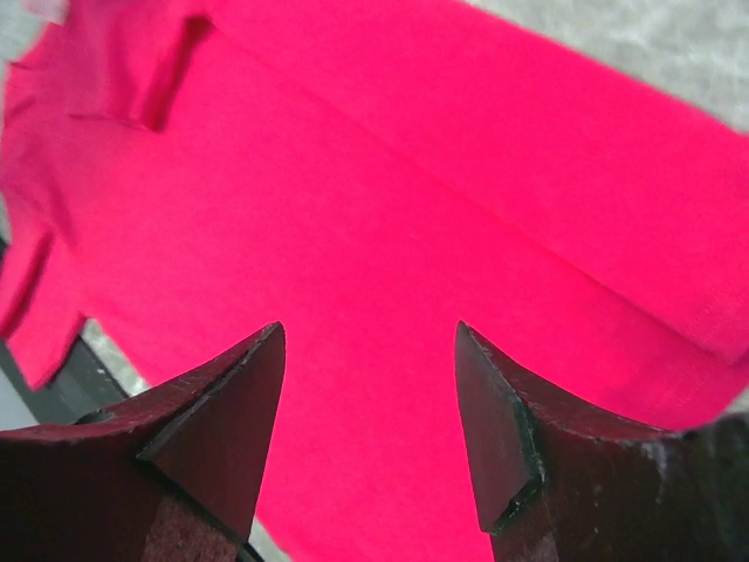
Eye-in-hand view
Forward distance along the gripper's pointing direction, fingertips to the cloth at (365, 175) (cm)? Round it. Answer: About 16cm.
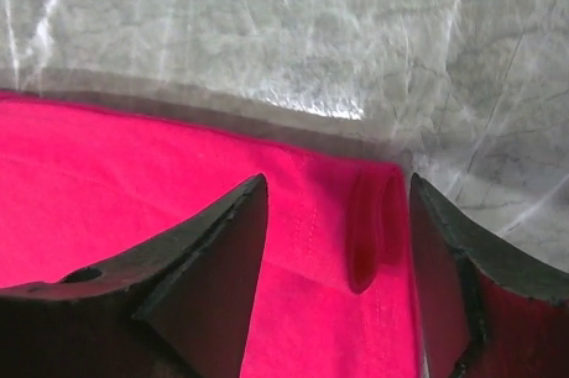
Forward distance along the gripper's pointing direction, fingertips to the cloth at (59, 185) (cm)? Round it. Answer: About 7cm.
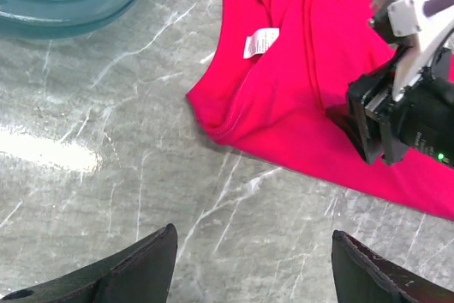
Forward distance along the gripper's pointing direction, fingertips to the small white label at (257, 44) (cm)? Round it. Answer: About 25cm.
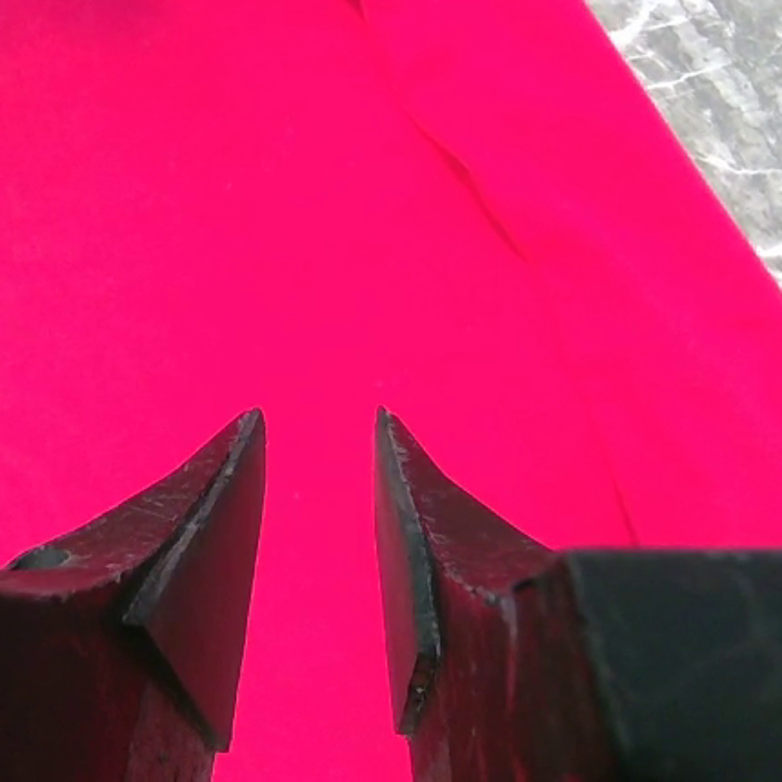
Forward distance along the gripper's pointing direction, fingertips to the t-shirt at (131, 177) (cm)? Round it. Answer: About 19cm.
